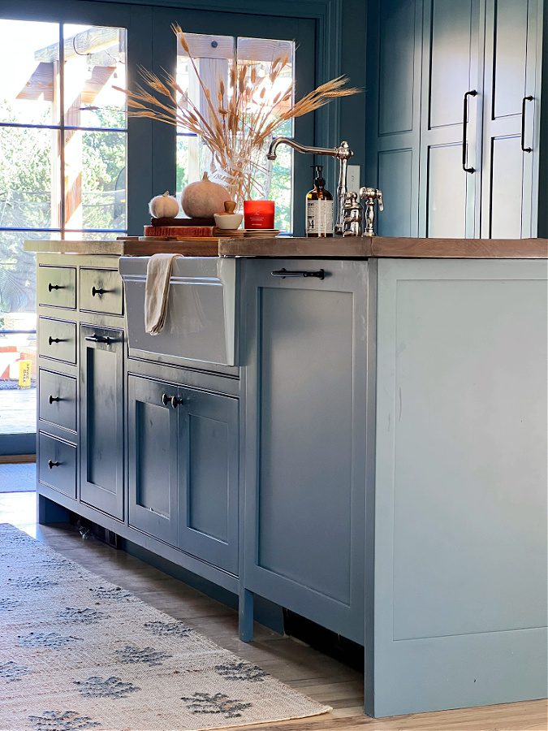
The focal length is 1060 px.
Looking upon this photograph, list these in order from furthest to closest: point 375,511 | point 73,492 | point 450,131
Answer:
point 450,131 → point 73,492 → point 375,511

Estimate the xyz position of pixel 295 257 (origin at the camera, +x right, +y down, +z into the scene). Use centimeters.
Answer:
(4, -22, 214)

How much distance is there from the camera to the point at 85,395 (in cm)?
321

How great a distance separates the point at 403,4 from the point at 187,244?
2397mm

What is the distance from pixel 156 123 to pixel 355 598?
323cm

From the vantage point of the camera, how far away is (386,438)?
1900 mm

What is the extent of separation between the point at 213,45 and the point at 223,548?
9.87ft

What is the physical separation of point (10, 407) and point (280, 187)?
1594 millimetres

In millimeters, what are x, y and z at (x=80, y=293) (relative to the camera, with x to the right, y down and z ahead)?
(-594, -221, 3244)

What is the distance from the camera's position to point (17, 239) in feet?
15.3

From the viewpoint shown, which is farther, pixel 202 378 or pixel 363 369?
pixel 202 378

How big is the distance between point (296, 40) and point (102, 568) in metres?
2.86

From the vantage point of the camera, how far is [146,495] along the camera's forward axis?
2.81 metres

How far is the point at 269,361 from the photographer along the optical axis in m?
2.25

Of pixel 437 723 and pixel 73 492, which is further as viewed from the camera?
pixel 73 492

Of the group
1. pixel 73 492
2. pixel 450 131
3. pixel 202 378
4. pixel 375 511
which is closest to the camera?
pixel 375 511

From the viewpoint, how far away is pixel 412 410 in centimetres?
192

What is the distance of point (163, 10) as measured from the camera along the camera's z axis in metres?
4.67

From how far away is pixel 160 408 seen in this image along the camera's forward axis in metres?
2.74

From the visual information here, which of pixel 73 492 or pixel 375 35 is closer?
pixel 73 492

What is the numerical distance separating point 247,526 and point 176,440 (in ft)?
1.32

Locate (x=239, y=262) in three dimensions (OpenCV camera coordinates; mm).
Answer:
(-76, -223, 2297)

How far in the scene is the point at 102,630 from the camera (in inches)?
95.1
